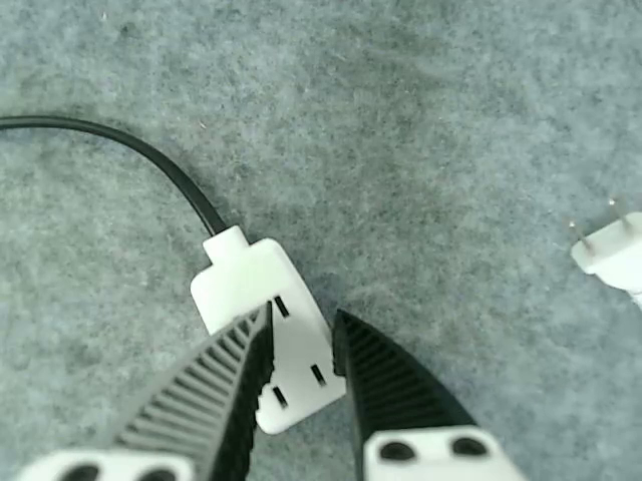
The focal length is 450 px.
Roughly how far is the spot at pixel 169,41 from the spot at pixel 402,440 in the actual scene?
12.3 centimetres
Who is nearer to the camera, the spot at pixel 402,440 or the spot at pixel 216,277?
the spot at pixel 402,440
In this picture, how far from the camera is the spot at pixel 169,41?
13.4 centimetres
